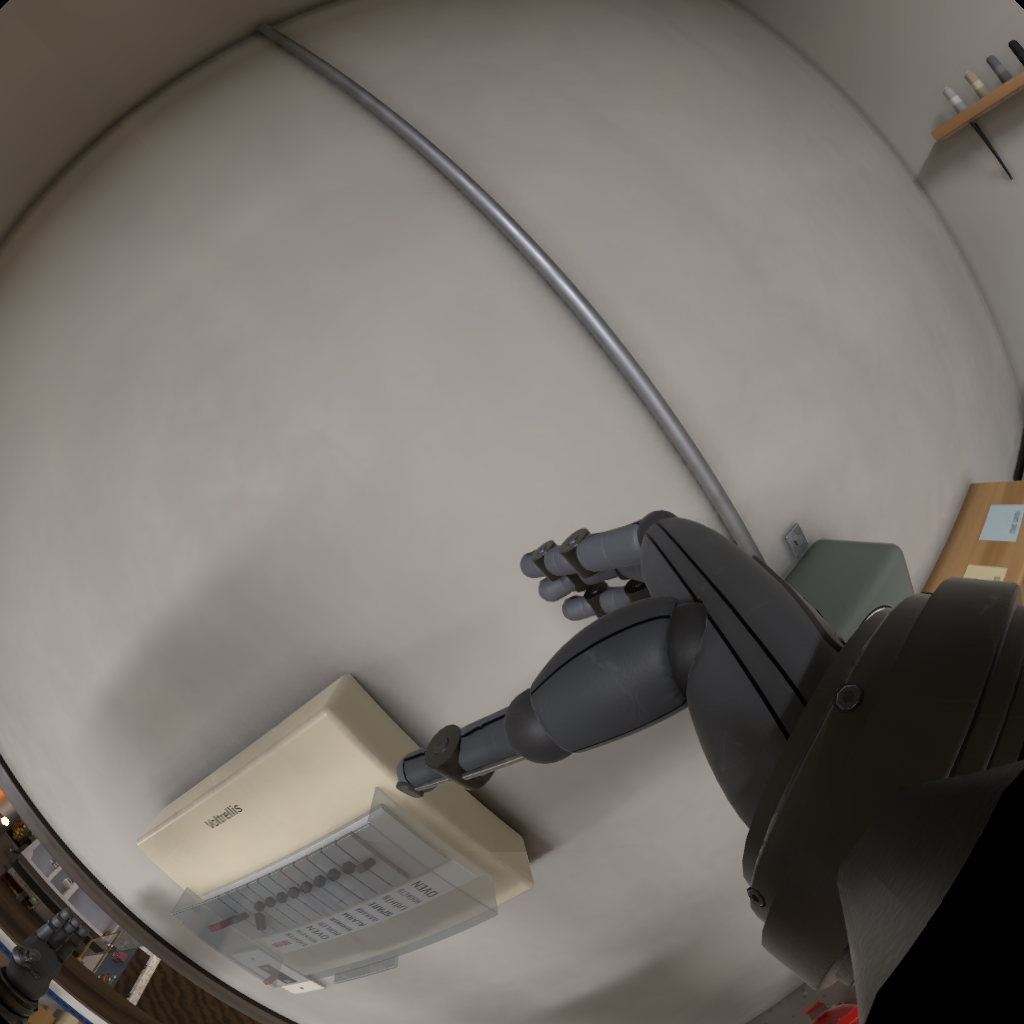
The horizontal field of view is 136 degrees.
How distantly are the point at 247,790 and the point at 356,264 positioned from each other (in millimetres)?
443

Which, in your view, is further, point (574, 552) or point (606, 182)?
point (606, 182)

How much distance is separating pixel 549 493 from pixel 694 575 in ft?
0.865

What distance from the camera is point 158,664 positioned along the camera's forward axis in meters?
0.294

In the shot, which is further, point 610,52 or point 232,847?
point 610,52

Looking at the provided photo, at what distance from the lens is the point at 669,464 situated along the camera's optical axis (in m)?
0.360

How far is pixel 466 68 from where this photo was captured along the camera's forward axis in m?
0.332

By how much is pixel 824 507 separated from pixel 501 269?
41.1 centimetres

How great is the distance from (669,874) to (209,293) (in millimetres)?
801

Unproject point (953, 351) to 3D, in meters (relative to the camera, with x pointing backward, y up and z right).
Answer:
(-0.453, 0.293, 0.807)

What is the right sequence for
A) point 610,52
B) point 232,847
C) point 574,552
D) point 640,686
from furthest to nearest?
point 610,52 → point 232,847 → point 574,552 → point 640,686

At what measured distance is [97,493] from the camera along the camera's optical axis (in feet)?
0.932

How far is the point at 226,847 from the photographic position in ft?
0.761

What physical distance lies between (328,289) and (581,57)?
19.85 inches

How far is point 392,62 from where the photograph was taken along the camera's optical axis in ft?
1.046

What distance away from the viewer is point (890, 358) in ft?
1.359

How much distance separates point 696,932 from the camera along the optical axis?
1.244 feet

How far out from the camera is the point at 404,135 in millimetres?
312

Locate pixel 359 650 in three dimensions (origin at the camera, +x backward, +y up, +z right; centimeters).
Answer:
(-32.3, -11.2, -12.3)

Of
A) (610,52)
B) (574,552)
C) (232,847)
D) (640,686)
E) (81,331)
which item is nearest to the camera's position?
(640,686)

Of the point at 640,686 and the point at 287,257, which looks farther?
the point at 287,257

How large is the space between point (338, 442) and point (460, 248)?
0.202 meters

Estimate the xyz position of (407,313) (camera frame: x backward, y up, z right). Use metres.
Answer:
(-0.328, 0.166, -0.087)
